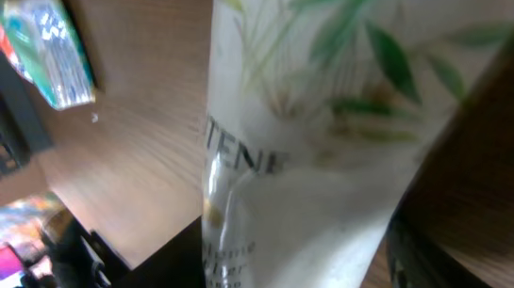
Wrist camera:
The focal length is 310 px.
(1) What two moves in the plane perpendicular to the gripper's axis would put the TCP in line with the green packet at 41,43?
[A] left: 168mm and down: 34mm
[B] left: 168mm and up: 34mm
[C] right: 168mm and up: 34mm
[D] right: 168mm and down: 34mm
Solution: [B]
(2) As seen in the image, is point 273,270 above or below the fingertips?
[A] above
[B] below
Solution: [B]
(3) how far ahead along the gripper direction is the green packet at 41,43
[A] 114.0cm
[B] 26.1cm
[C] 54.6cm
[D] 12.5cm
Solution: [D]
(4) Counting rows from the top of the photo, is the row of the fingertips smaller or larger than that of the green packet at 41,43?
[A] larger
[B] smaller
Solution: [A]
